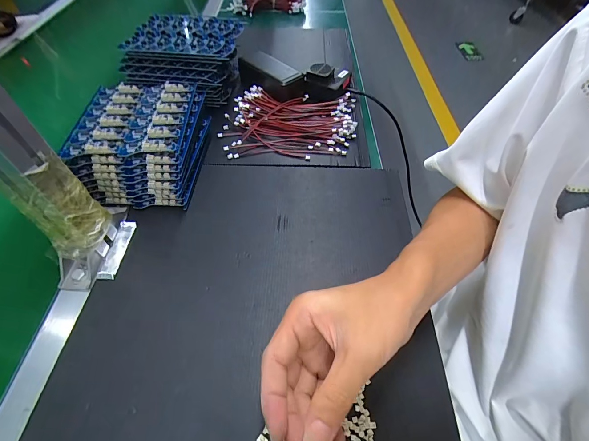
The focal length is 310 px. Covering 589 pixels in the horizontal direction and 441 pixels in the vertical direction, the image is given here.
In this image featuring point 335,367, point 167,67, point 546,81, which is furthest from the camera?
point 167,67

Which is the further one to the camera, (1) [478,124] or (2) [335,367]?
(1) [478,124]

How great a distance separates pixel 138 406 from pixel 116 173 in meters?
0.253

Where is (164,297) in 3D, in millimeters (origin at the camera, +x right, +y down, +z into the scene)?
(-138, 81, 326)

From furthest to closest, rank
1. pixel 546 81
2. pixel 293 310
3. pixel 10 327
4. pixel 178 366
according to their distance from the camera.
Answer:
pixel 10 327
pixel 178 366
pixel 546 81
pixel 293 310

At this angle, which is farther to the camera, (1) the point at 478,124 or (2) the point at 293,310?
(1) the point at 478,124

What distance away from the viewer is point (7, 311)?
0.671m

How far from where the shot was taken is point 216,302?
32.6cm

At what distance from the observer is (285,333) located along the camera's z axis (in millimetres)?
201

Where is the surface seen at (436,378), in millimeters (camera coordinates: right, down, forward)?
(122, 136, 264)

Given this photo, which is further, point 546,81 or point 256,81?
point 256,81

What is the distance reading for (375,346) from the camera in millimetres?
189

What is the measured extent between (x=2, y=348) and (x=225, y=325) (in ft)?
2.300

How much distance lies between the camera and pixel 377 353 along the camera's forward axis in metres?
0.188

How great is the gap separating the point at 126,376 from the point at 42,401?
7.0 cm

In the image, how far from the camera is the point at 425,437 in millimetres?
247

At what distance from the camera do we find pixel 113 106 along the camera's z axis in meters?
0.400

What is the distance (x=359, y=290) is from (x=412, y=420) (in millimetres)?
133

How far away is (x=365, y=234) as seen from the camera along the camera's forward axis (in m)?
0.382

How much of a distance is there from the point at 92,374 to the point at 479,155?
422 millimetres

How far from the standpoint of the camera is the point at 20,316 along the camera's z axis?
2.251 feet

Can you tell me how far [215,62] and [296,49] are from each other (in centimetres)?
34.9

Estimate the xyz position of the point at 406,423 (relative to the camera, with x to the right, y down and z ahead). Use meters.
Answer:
(0.093, 0.169, 0.254)
